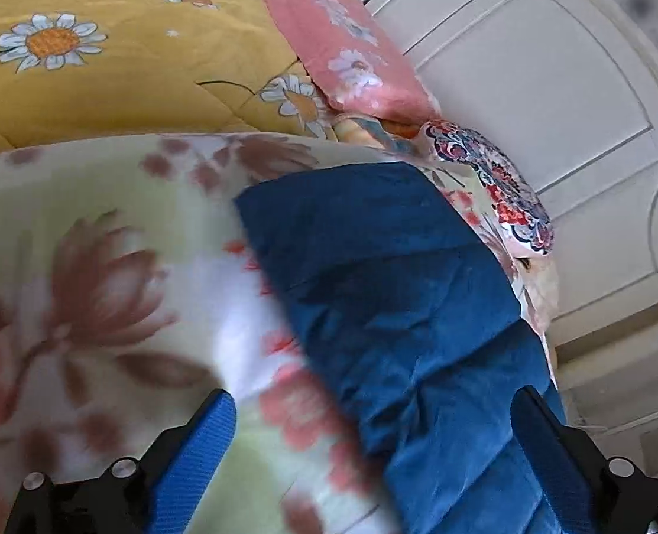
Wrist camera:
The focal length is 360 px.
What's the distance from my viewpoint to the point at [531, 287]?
667mm.
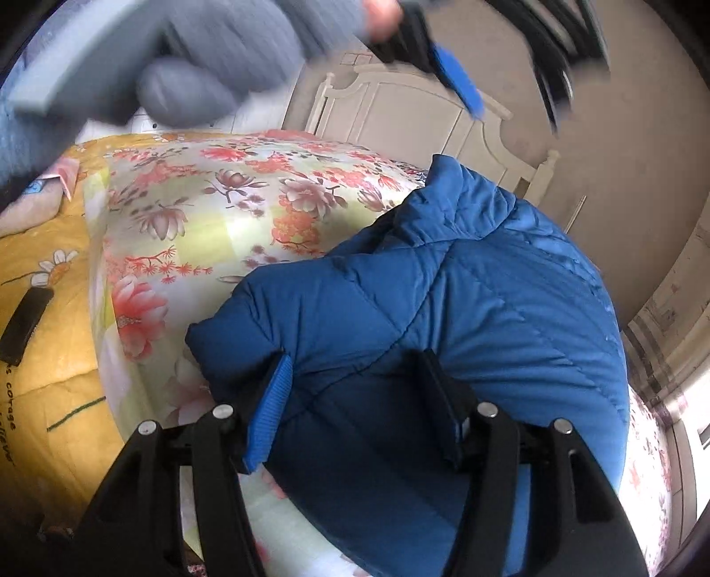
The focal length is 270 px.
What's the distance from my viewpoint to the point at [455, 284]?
148mm.
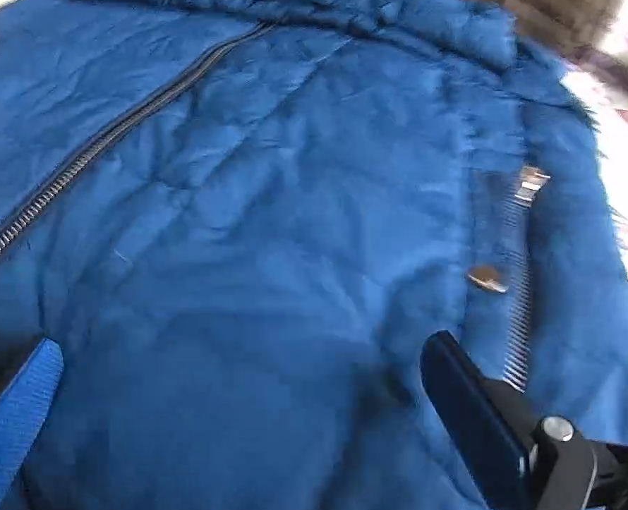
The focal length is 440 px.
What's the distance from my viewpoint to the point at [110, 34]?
250mm.
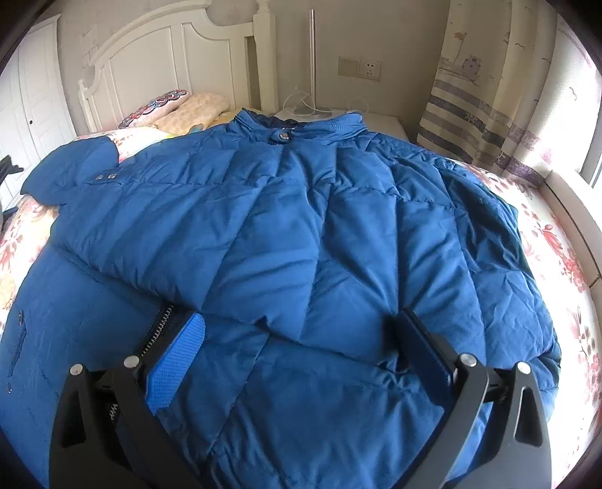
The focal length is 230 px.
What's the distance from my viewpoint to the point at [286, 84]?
833mm.
